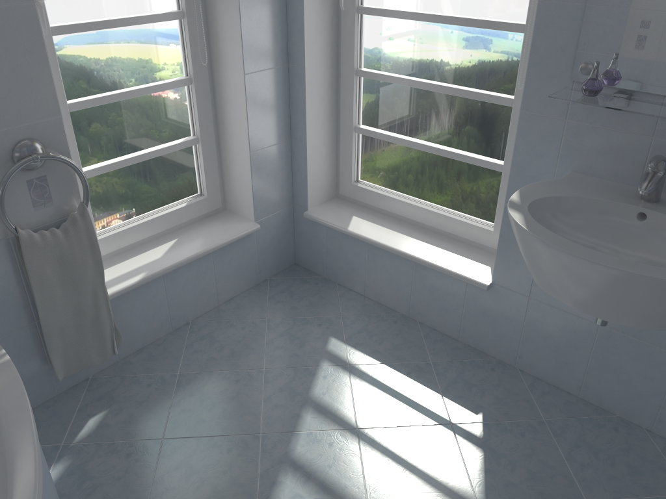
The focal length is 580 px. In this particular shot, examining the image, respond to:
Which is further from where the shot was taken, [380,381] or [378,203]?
[378,203]

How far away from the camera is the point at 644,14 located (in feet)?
5.08

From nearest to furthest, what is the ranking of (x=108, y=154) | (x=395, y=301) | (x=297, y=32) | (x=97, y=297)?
(x=97, y=297) → (x=108, y=154) → (x=297, y=32) → (x=395, y=301)

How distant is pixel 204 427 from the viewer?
6.59 ft

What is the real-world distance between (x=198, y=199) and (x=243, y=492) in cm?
132

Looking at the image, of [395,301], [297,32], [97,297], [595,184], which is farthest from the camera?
[395,301]

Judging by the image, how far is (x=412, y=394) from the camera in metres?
2.16

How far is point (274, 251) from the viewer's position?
282cm

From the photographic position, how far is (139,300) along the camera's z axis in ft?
7.53

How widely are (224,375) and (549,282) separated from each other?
129cm

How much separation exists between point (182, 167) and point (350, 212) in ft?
2.61

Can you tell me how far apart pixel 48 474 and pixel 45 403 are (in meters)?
0.62

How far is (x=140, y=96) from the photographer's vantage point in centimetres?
223

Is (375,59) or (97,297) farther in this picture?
(375,59)

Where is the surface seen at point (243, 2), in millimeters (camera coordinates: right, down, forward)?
(-342, -943, 2204)

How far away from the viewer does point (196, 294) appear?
8.26ft

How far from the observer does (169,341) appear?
7.95ft

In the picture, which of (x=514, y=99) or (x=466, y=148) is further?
(x=466, y=148)

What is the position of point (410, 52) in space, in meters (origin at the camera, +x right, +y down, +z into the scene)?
(0.31, -0.79, 2.31)

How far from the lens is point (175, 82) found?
2.32m

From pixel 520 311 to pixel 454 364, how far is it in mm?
340

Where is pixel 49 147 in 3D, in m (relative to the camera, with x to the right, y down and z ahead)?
(-0.90, -0.32, 1.83)

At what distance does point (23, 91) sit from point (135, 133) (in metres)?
0.57
